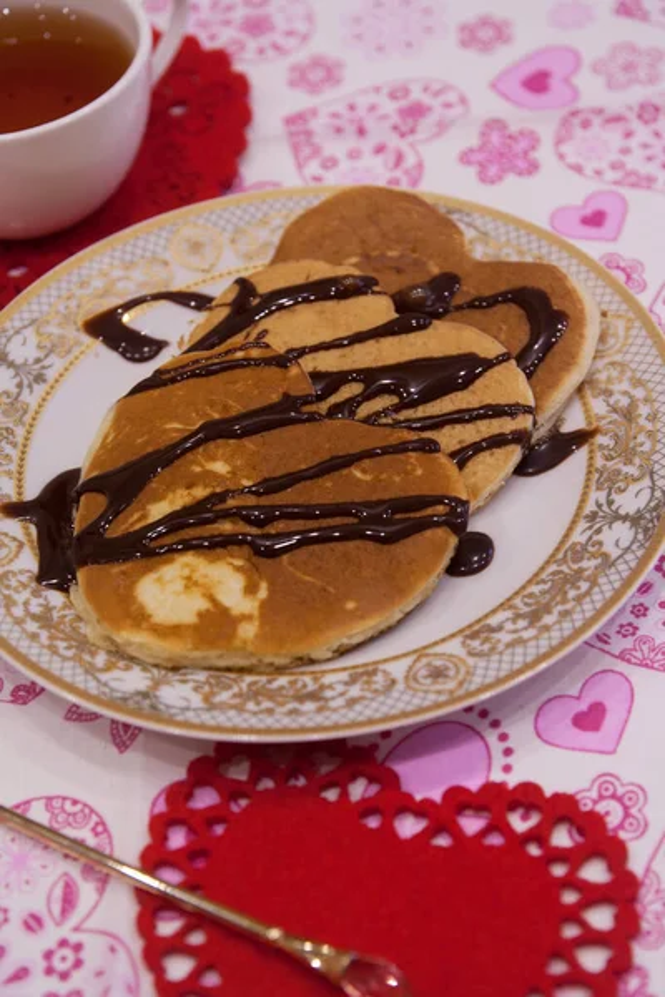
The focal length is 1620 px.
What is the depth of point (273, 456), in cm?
49.6
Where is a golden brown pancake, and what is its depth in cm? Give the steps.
Pixel: (255, 519)
Edge pixels: (78, 519), (464, 522)
Size in the image = sqrt((464 - 78)**2 + (522 - 519)**2) = 386 px
Real size ~ 11.4 cm
Distance = focal length * real size / size in the image = 1620 * 11.4 / 386 = 47.8 cm
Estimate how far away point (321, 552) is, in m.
0.475
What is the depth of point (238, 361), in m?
0.518
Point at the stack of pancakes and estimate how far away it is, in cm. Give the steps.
Pixel: (321, 442)
Edge pixels: (97, 642), (526, 263)
Size in the image = sqrt((526 - 97)**2 + (642 - 263)**2) = 572 px
Real size ~ 17.7 cm
Distance = focal length * real size / size in the image = 1620 * 17.7 / 572 = 50.1 cm
